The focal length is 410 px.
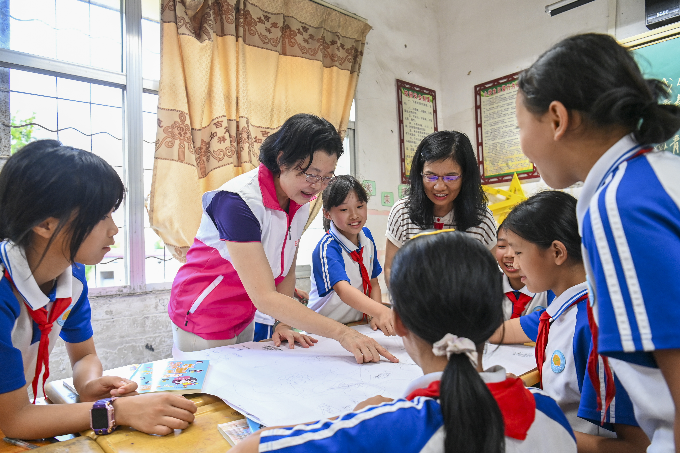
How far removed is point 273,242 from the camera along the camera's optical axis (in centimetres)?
141

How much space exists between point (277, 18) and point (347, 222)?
1.67m

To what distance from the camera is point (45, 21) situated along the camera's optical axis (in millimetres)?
2109

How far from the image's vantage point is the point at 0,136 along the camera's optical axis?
1.96 metres

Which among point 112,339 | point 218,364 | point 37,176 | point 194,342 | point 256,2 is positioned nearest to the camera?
point 37,176

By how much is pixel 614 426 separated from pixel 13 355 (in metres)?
1.15

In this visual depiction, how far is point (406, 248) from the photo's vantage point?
0.68 metres

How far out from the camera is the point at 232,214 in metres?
1.23

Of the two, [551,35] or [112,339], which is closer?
[112,339]

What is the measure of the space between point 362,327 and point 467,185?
29.3 inches

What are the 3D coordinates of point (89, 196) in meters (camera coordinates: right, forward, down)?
(-0.56, 0.91, -0.07)

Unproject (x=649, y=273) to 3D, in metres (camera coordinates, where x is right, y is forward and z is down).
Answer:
(0.35, 0.47, 0.05)

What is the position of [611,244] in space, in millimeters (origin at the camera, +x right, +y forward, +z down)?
(325, 489, 22)

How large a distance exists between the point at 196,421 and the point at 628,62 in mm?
960

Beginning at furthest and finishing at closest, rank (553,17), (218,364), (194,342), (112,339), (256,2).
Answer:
(553,17) > (256,2) > (112,339) > (194,342) > (218,364)

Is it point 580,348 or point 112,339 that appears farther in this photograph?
point 112,339

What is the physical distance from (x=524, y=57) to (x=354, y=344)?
3198 millimetres

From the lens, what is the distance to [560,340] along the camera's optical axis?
0.93 metres

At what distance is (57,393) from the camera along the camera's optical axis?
102cm

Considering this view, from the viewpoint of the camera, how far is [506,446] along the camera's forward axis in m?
0.58

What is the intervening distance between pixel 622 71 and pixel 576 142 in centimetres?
11

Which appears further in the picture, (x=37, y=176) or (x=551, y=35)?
(x=551, y=35)

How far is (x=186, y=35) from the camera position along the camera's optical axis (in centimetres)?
234
